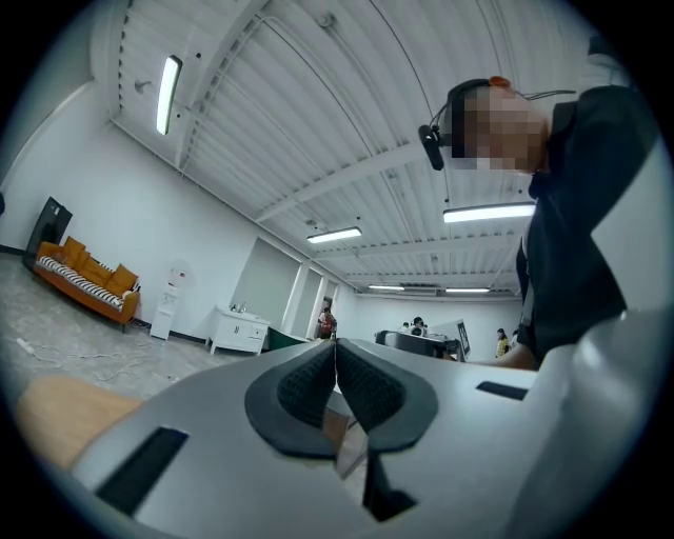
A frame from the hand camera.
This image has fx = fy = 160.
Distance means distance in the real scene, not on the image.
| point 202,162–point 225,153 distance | 0.69 m |
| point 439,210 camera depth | 2.00 m |
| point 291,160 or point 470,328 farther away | point 470,328 |
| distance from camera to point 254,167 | 2.05 m |
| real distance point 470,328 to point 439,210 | 4.01 m |
